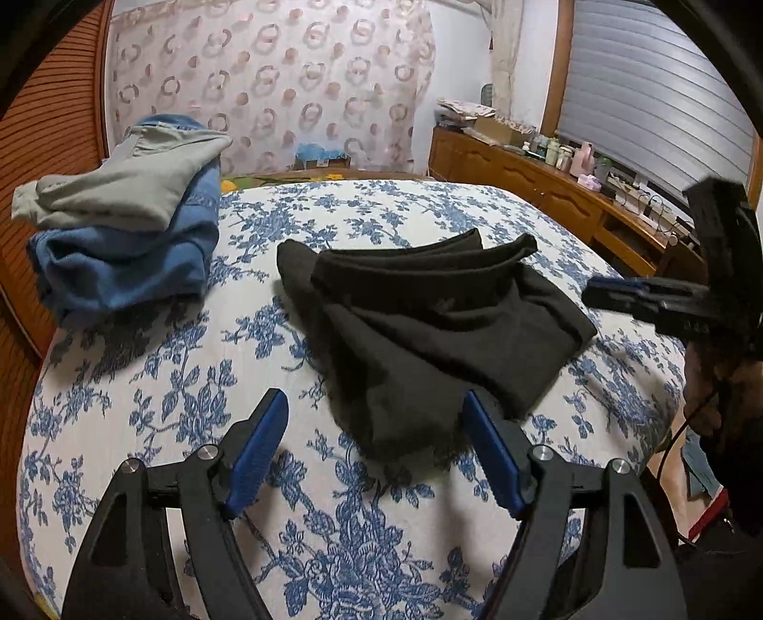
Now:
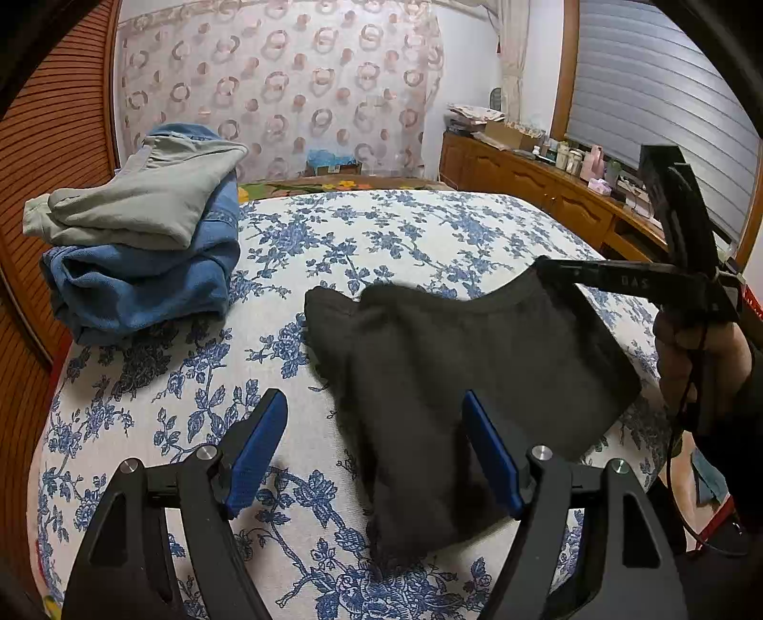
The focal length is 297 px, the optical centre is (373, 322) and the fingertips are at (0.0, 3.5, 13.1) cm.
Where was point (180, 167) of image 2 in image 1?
[164, 155]
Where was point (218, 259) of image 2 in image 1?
[196, 241]
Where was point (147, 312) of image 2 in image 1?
[126, 292]
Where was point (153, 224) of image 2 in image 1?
[134, 206]
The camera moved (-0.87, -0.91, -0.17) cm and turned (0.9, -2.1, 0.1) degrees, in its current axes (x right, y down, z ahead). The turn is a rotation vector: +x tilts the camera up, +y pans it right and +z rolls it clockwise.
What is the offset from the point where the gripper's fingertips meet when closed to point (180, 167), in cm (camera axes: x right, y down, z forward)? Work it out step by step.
Match in image 1: (164, 155)
Lens distortion: too large to triangulate
Estimated depth ≈ 18.3 cm
Right of the camera ≈ -16.2 cm
Down from the camera ≈ -13.0 cm
From the fingertips = (right, down, depth) − fingertips = (-16.2, -13.0, 18.3) − (0.0, 3.5, 13.1) = (-16.2, -16.5, 5.2) cm
Would closing now pinch that exact spot? no
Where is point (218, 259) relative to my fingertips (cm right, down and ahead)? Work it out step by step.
Match in image 1: (196, 241)
Lens distortion: too large to triangulate
Estimated depth ≈ 17.1 cm
Right of the camera ≈ -10.1 cm
Down from the camera ≈ -4.1 cm
From the fingertips = (right, down, depth) − fingertips = (-10.1, -4.1, 17.1) − (0.0, 3.5, 13.1) = (-10.1, -7.6, 4.0) cm
Would closing now pinch that exact spot? no
